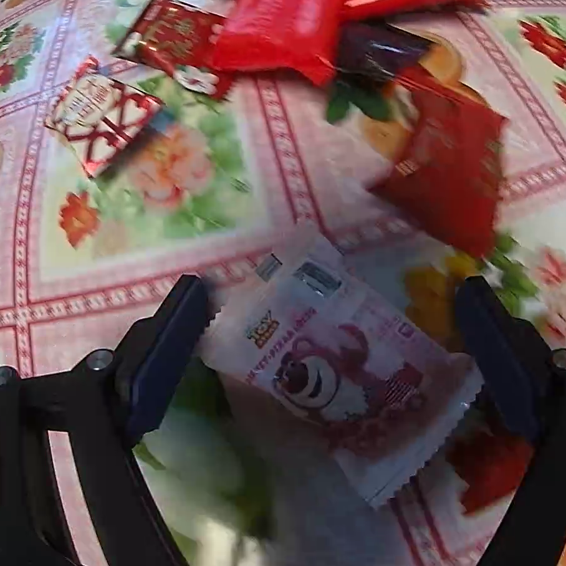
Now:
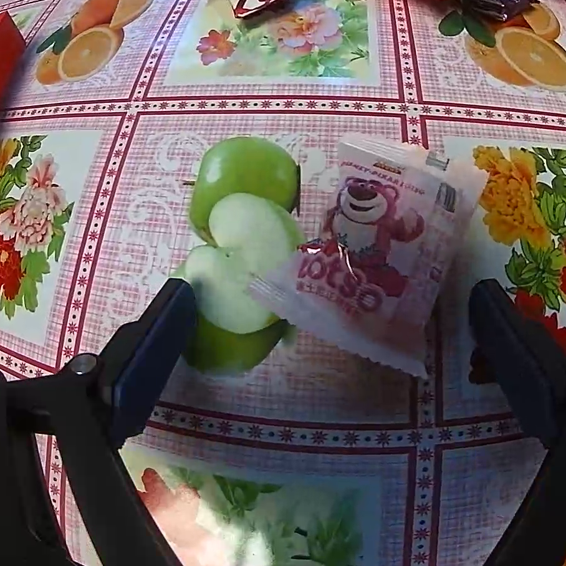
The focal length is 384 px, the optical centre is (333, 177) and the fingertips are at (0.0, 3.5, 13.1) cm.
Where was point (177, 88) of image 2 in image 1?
[56, 284]
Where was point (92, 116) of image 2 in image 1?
out of view
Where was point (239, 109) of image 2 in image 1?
[126, 302]
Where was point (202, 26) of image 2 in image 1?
[59, 190]
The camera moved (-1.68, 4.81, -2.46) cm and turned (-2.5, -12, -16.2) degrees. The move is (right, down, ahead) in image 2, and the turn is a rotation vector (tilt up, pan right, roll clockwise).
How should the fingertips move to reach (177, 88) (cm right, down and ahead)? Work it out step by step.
Match in image 1: (56, 284)
Lens distortion: too large to triangulate
Depth by eye ≈ 16.1 cm
Right of the camera ≈ -7.0 cm
Down from the camera ≈ -4.0 cm
From the fingertips = (right, down, depth) − fingertips = (-7.0, -4.0, 16.1) − (0.0, 3.5, 13.1) = (-7.0, -7.5, 3.0) cm
Between the fingers? no
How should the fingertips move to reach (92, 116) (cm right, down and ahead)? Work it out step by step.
Match in image 1: out of view, so can't triangulate
Depth by eye ≈ 15.5 cm
Right of the camera ≈ -11.4 cm
Down from the camera ≈ -2.9 cm
From the fingertips = (right, down, depth) − fingertips = (-11.4, -2.9, 15.5) − (0.0, 3.5, 13.1) = (-11.4, -6.4, 2.4) cm
Between the fingers? no
